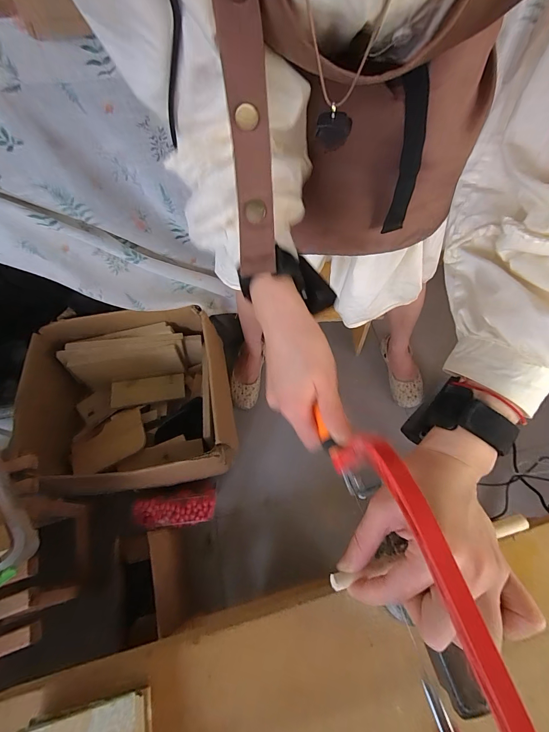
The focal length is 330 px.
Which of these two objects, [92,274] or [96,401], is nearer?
[92,274]

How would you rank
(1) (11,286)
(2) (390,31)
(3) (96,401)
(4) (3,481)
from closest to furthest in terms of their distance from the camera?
1. (2) (390,31)
2. (4) (3,481)
3. (1) (11,286)
4. (3) (96,401)

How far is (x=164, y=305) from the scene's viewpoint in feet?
2.897

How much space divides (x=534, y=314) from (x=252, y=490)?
0.825 meters

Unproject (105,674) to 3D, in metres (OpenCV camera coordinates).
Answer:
(-0.145, 0.264, 0.300)

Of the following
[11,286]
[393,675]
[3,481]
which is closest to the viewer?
[393,675]

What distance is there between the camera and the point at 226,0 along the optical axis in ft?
0.607

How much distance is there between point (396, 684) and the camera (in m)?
0.287

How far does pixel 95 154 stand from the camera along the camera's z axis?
663mm

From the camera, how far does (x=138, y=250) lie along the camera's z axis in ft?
2.607

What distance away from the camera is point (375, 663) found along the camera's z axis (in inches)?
11.55

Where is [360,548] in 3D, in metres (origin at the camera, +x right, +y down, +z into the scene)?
(0.060, 0.127, 0.237)

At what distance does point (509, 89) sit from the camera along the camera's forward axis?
261 mm

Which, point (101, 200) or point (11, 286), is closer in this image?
point (101, 200)

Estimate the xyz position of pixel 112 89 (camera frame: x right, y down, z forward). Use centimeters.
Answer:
(-28.9, -49.7, 57.8)

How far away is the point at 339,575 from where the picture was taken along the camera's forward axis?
0.241 meters

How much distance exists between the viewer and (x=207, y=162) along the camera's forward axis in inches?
11.44

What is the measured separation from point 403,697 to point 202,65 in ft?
1.677

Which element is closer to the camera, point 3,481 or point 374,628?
point 374,628

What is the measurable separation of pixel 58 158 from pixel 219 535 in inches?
36.29

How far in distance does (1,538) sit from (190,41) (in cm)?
63.8

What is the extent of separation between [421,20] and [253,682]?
0.486 m

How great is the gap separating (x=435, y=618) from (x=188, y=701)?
230 mm
